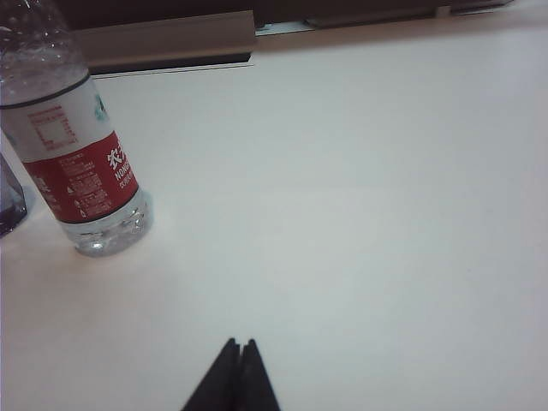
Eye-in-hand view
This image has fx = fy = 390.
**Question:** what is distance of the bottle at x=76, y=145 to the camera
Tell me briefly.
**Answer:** It's roughly 25.3 centimeters from the lens.

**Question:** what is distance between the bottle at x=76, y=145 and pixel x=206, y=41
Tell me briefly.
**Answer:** It comes to 52.2 centimeters.

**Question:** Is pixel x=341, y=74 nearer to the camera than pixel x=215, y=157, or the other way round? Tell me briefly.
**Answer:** Pixel x=215, y=157 is nearer the lens.

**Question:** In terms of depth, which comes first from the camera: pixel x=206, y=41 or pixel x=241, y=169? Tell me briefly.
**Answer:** Pixel x=241, y=169, I think.

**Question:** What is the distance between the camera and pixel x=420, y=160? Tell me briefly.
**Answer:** I'd estimate 35.2 centimeters.

